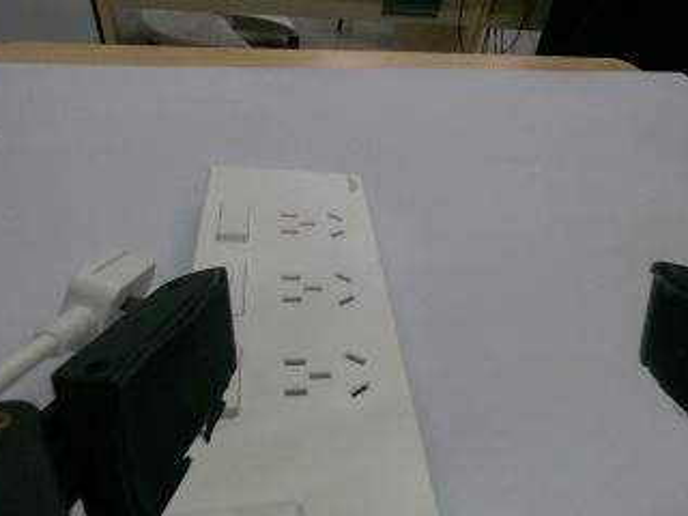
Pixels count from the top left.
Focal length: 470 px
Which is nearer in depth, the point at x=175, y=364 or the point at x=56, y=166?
the point at x=175, y=364
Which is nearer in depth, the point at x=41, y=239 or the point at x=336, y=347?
the point at x=336, y=347
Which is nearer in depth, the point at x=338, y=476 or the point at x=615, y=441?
the point at x=338, y=476
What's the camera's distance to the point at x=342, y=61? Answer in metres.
0.514 m
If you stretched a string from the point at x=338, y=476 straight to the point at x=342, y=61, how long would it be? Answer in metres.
0.462 m
